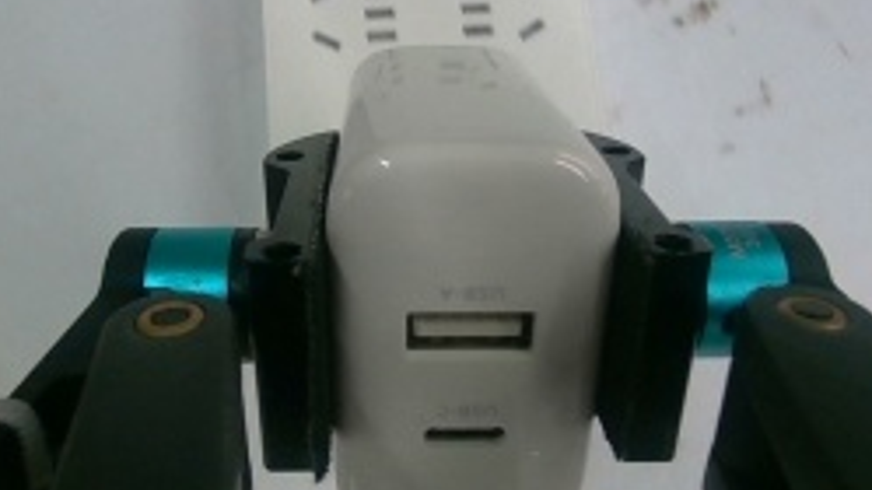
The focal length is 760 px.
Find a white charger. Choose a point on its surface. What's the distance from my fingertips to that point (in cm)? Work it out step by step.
Where the fingertips would meet: at (444, 281), depth ~ 11.2 cm
White charger: at (467, 292), depth ~ 9.0 cm
Forward = object depth - fingertip depth = 9.0 - 11.2 = -2.2 cm
Right of the fingertips ~ 0.1 cm
Down from the fingertips ~ 0.0 cm
Straight-line distance = sqrt(forward**2 + right**2 + down**2) = sqrt((-2.2)**2 + 0.1**2 + 0.0**2) = 2.2 cm
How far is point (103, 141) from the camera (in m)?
0.219
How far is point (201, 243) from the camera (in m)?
0.092
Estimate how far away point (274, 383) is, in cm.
8.6
